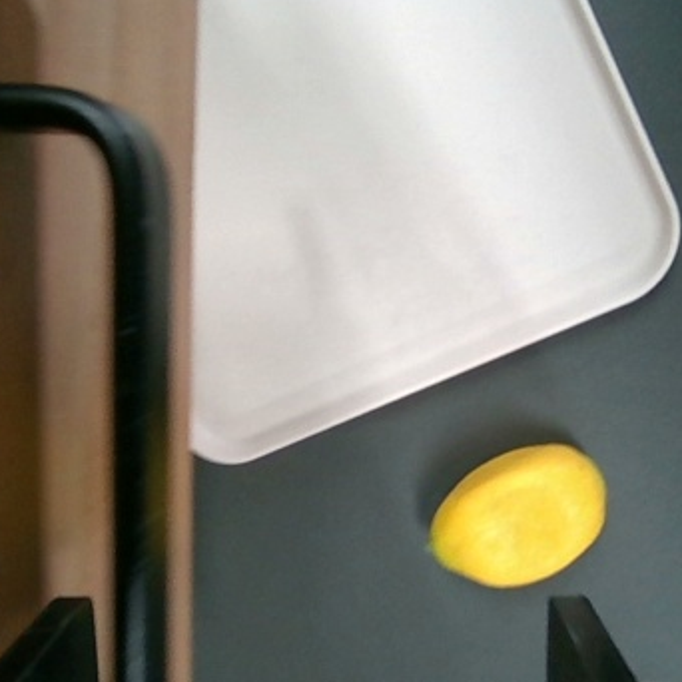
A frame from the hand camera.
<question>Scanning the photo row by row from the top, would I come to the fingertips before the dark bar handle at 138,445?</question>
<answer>No</answer>
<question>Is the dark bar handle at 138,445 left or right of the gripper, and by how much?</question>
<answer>Left by 0.030 meters</answer>
